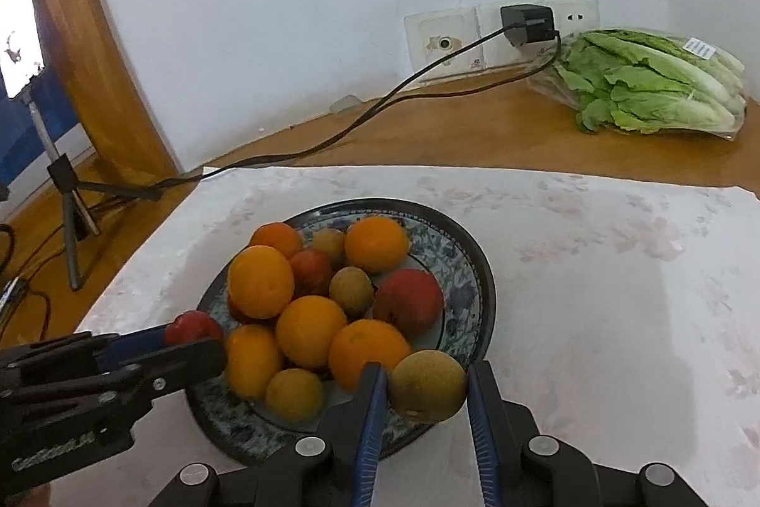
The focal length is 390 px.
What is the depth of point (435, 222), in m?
0.23
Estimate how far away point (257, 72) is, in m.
0.38
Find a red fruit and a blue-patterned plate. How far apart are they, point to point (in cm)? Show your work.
Red fruit: at (409, 297), depth ≈ 17.1 cm
Blue-patterned plate: at (241, 428), depth ≈ 16.0 cm
Difference across the image ≈ 10.3 cm
Depth difference = 17.1 - 16.0 = 1.1 cm
Straight-line distance = √(difference across the image² + depth difference²) = √(10.3² + 1.1²) = 10.4 cm
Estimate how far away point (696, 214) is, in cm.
21.3
